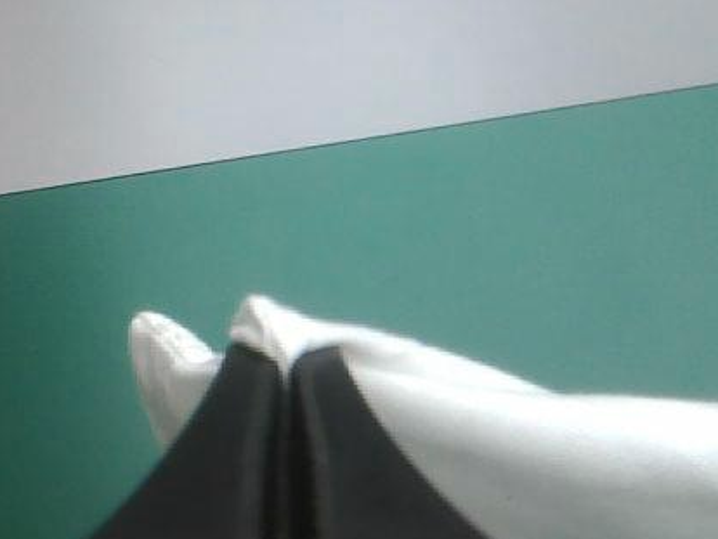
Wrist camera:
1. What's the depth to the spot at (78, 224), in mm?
629 mm
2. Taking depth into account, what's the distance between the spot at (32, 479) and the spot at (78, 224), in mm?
192 mm
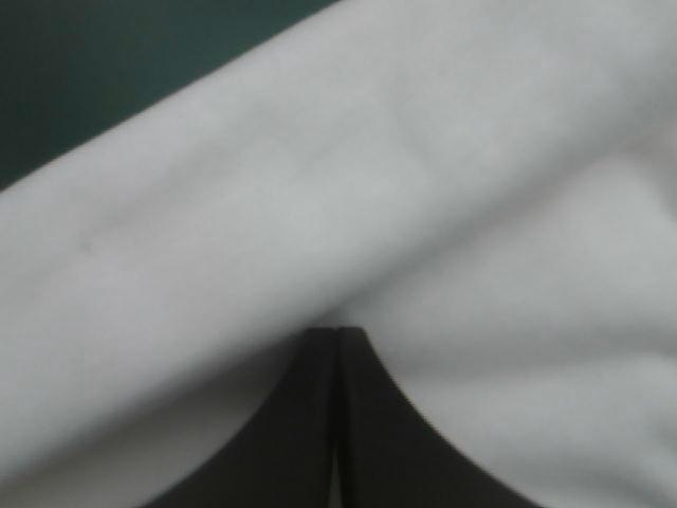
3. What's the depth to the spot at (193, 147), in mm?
114 mm
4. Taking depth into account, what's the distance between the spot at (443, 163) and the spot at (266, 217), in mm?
43 mm
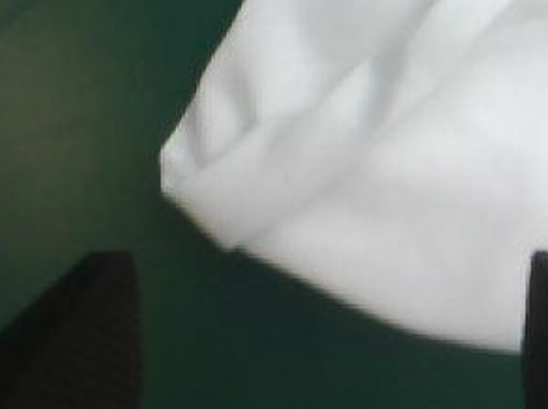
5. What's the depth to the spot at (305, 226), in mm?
204 mm
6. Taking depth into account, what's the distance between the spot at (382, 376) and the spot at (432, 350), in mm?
13 mm
